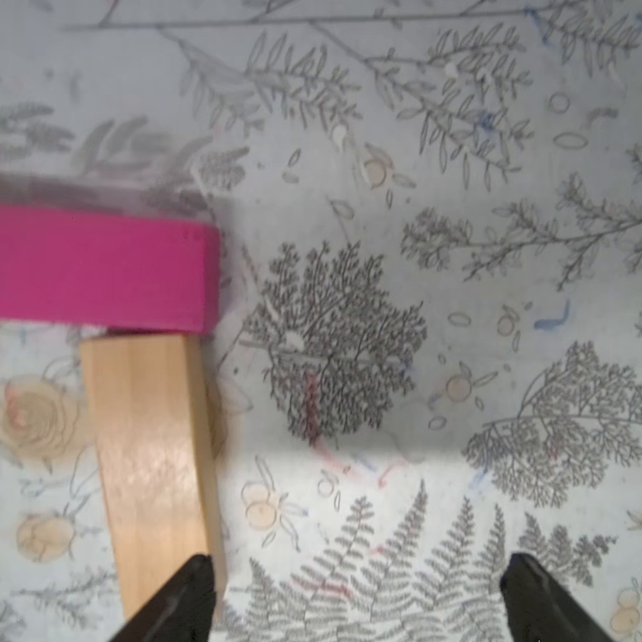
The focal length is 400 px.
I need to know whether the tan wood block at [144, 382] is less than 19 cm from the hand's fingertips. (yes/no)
yes

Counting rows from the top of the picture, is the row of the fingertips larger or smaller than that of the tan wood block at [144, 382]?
larger

